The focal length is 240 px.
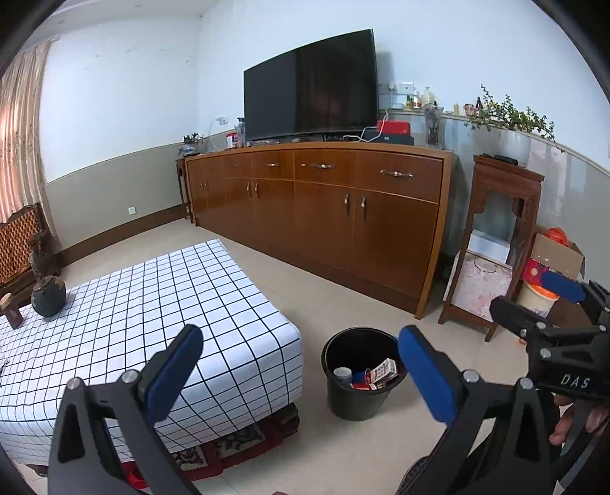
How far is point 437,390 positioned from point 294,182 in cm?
126.7

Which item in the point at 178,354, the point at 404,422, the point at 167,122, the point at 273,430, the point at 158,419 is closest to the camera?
the point at 158,419

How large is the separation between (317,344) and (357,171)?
770 mm

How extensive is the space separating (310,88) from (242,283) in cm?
133.9

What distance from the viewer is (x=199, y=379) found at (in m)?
0.30

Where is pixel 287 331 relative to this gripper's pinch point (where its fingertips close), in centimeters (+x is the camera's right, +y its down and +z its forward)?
(-1.7, 8.7, 25.5)

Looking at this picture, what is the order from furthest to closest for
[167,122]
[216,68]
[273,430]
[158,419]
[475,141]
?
[167,122] → [216,68] → [475,141] → [273,430] → [158,419]

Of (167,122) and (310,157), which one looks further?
(167,122)

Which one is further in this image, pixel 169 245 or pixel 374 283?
pixel 169 245

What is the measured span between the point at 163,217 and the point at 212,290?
2.59 m

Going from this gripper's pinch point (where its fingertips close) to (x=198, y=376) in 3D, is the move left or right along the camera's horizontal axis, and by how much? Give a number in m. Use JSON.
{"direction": "left", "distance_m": 0.153}

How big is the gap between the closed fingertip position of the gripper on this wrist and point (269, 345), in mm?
259

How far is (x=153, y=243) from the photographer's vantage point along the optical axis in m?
2.04

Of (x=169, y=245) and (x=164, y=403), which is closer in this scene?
(x=164, y=403)

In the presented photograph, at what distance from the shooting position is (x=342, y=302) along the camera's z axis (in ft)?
3.84

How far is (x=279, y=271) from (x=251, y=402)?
1106 mm

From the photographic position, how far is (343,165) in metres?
1.00

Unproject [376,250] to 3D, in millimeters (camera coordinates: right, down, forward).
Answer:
(371, -44, 1050)

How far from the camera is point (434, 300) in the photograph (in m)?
1.11

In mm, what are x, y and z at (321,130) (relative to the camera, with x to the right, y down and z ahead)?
(146, -808, 1281)

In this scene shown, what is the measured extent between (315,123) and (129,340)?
1.45 m

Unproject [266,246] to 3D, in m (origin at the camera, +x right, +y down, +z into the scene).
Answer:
(-0.219, -0.099, 1.635)

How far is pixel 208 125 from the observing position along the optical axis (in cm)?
229.2

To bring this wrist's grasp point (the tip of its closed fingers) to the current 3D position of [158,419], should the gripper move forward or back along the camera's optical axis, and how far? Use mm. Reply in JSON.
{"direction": "back", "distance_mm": 70}

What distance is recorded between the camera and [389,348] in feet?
2.09

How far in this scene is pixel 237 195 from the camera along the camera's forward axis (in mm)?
1658

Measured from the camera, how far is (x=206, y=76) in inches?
79.10
